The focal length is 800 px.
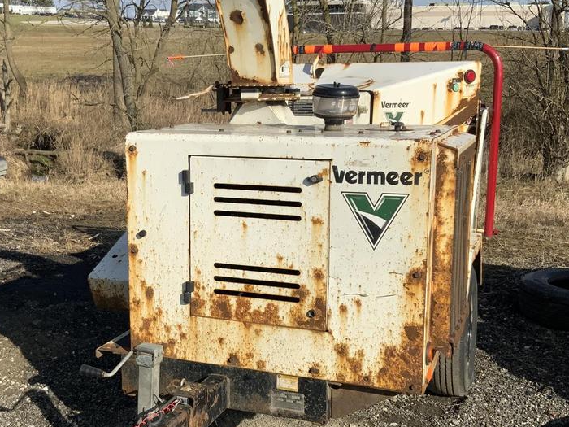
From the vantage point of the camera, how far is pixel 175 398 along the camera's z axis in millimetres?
3383

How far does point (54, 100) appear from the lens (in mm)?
15903

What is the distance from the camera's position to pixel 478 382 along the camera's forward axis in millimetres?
5222

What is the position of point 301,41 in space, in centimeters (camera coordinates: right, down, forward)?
(30, -327, 1536)

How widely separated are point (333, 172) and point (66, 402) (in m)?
2.42

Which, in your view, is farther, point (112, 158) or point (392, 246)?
point (112, 158)

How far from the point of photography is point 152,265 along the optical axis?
368 cm

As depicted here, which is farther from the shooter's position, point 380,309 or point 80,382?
point 80,382

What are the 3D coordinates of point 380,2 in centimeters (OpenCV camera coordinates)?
(177, -393, 1522)

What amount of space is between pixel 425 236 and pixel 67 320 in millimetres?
3706

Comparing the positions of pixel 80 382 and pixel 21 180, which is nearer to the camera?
pixel 80 382

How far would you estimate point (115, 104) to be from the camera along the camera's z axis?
14439 millimetres

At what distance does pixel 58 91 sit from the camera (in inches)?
654

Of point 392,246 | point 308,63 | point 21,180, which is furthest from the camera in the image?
point 21,180

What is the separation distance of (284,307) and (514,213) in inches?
282

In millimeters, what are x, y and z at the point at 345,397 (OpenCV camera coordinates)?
(271, 819, 3595)

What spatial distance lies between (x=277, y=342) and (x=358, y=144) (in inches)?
37.2

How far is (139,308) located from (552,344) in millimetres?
3413

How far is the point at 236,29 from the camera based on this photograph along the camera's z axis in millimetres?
4063

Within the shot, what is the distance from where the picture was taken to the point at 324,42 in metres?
15.8

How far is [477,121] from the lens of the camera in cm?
551

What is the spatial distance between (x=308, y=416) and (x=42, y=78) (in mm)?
22660

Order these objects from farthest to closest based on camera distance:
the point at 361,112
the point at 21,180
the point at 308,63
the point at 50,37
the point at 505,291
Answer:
the point at 50,37 > the point at 21,180 > the point at 505,291 > the point at 308,63 > the point at 361,112
